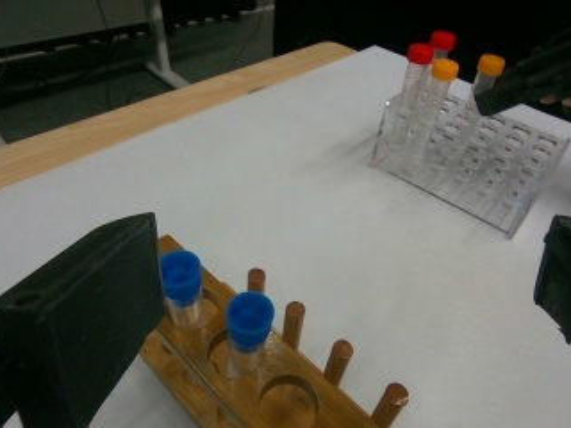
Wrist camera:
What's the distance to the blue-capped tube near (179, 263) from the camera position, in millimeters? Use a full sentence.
Relative to the camera, the blue-capped tube near (179, 263) sits at a depth of 145mm.

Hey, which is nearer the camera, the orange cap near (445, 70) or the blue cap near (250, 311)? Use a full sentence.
Measured from the camera, the closer of the orange cap near (445, 70) and the blue cap near (250, 311) is the blue cap.

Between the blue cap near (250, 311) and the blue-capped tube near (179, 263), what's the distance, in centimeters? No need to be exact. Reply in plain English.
Straight-line distance, the blue cap near (250, 311) to the blue-capped tube near (179, 263): 3cm.

